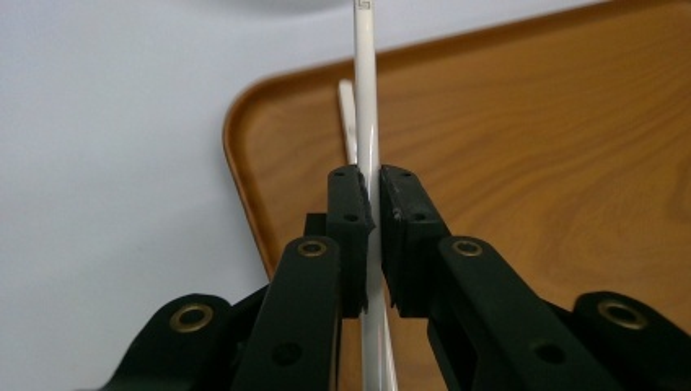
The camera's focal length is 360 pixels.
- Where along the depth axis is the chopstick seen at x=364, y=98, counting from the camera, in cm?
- approximately 10.3 cm
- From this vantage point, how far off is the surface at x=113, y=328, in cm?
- approximately 13.8 cm
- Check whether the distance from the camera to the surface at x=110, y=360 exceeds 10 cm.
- yes
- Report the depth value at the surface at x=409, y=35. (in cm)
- approximately 21.0 cm
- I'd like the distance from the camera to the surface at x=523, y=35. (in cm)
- approximately 22.1 cm
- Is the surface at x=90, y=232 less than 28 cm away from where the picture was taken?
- yes
